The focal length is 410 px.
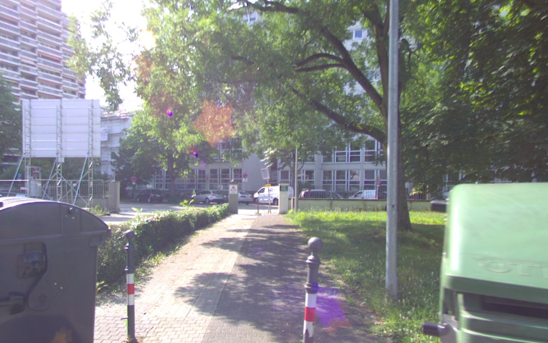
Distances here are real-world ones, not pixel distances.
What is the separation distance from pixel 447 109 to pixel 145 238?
45.1 feet

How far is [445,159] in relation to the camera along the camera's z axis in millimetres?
15427

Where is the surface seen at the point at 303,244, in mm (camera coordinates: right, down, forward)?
(835, 2080, 12022)

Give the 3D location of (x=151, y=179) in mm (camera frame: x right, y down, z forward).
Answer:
(-14183, 820, 46121)

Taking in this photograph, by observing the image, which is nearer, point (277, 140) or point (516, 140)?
point (516, 140)

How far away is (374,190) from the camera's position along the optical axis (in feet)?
186

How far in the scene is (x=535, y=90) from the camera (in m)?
14.5

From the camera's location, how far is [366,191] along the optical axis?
54.4 m

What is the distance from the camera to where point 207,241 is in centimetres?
1142

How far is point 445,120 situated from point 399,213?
9.26m

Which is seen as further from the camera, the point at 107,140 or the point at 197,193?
the point at 197,193

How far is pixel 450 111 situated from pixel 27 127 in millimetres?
26644

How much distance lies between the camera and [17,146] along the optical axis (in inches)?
1083

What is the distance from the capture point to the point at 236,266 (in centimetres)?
792

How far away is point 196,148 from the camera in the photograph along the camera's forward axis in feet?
39.8

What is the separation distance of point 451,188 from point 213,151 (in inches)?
310

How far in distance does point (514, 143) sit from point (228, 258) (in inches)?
391

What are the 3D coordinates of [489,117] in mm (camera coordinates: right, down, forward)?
(6923, -1681, 14499)

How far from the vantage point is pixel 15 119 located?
27456 millimetres

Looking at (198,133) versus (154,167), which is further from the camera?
(154,167)

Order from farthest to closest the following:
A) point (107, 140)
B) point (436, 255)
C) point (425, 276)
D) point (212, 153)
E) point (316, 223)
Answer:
point (107, 140)
point (316, 223)
point (212, 153)
point (436, 255)
point (425, 276)

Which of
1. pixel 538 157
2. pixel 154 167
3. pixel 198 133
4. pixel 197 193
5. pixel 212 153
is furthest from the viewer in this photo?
pixel 197 193

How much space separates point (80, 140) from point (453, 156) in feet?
64.7
